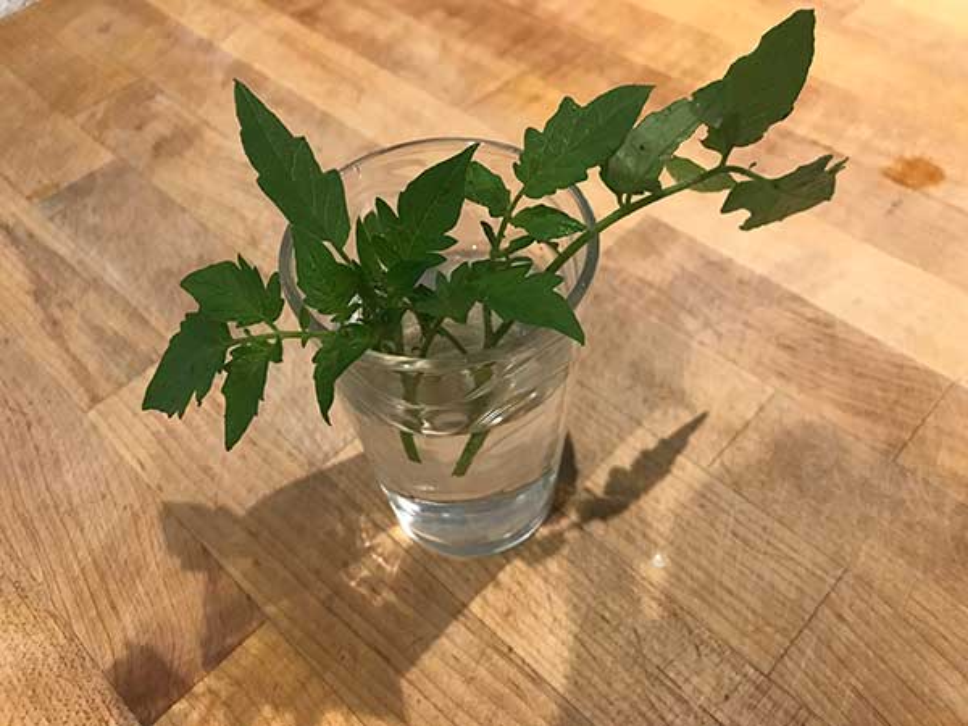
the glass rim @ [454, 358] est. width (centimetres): 8.5
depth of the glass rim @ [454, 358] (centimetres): 38.5
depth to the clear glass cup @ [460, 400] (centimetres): 41.2
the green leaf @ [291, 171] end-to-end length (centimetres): 4.8
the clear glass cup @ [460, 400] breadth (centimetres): 6.9
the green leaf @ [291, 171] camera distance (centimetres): 35.8
